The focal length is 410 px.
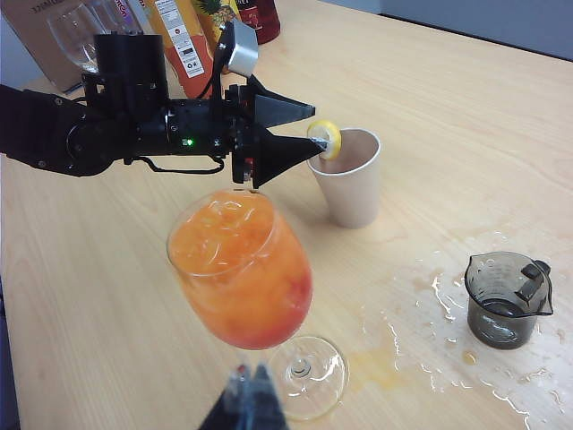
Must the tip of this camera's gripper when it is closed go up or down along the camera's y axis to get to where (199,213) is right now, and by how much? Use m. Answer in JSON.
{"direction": "up", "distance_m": 0.037}

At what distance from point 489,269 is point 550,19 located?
1.784 m

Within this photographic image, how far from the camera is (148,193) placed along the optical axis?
618mm

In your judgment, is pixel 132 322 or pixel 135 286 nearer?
pixel 132 322

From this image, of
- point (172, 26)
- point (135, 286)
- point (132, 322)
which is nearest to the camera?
point (132, 322)

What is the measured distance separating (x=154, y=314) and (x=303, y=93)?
440 millimetres

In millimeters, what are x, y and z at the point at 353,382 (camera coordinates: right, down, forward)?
(53, 144, 349)

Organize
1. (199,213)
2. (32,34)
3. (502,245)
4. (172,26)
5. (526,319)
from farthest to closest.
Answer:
(32,34), (172,26), (502,245), (526,319), (199,213)

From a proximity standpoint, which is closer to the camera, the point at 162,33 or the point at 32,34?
the point at 162,33

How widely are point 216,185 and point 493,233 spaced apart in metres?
0.363

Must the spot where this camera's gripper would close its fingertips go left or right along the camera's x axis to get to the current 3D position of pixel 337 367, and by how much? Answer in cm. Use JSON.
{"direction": "right", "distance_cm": 4.9}

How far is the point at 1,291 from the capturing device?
1.864 feet

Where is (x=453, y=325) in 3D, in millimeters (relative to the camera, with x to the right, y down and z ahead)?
(143, 99, 361)

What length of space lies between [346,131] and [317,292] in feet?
0.575

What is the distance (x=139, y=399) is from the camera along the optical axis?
0.389 m

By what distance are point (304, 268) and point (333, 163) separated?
236 mm

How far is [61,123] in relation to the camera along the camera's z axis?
323 mm

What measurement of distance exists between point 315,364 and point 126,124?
0.889ft

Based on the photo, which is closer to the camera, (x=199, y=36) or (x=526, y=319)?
(x=526, y=319)

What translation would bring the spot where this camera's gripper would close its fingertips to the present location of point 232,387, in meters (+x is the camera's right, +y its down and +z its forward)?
(-0.045, 0.122, 0.278)

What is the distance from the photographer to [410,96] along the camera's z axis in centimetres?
61.6

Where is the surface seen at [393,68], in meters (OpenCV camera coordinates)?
(0.170, -0.243, 0.684)

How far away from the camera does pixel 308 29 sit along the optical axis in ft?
2.900

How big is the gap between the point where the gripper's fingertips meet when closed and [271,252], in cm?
11.8

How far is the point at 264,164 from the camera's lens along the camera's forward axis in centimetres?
39.8

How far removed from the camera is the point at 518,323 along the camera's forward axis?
303 mm

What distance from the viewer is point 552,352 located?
1.068 ft
